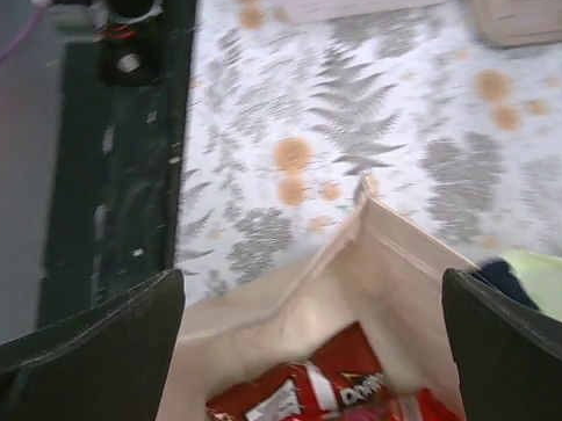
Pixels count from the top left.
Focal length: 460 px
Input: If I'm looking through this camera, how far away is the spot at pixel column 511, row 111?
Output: 489 millimeters
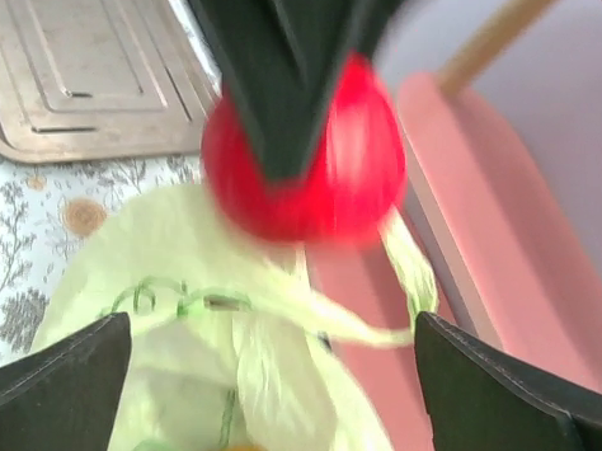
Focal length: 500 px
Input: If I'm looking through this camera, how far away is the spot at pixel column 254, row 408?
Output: 289 millimeters
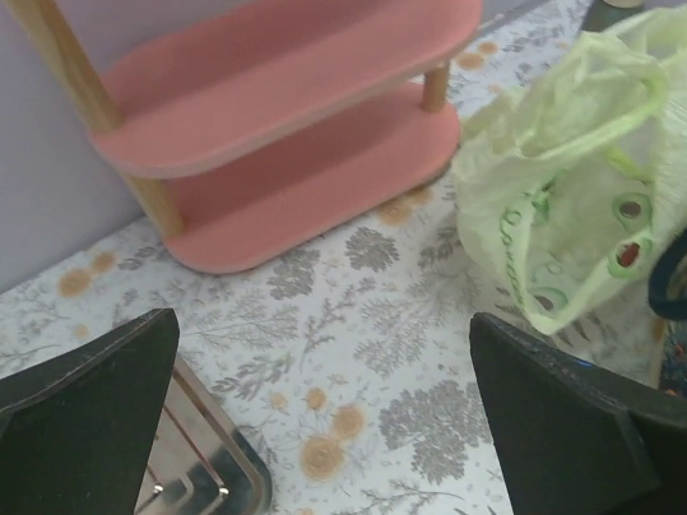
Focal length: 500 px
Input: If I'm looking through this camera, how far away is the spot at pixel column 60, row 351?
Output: 533 millimeters
